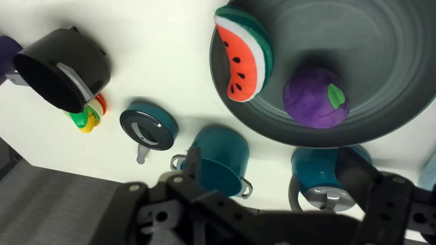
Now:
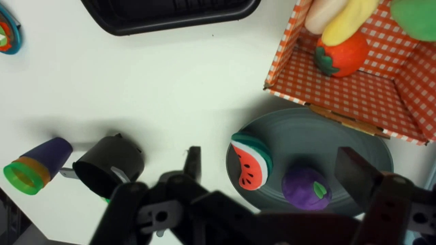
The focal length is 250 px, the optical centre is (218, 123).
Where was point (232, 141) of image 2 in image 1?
[217, 18]
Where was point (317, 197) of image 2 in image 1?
[331, 107]
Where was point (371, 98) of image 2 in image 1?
out of view
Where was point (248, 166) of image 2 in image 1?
[238, 61]
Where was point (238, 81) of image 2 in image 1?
out of view
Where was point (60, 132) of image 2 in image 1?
[4, 27]
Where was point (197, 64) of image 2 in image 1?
out of view
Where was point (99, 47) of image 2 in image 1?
out of view
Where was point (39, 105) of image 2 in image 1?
out of view
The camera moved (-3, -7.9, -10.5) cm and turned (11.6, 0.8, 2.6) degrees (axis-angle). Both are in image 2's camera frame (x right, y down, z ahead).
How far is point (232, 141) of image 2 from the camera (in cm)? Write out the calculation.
Same point in image 1: (217, 18)
Lens distortion: small
Corrected for the turn = (217, 18) rotated by (-11.6, -0.8, -2.6) degrees = (210, 74)
Shift in y = 74 - 141 = -67 px
Pixels from centre = 74 - 123 = -49 px
Depth = (focal length × move down - pixels from centre × move ahead) / shift = (250 × (-7.9) - (-49) × (-10.5)) / (-67) = (-1975 - 514.5) / (-67) = -2489.5 / (-67) = 37.2 cm
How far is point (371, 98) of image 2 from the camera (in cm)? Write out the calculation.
Same point in image 1: out of view, so can't triangulate
Depth by eye ≈ 28.4 cm
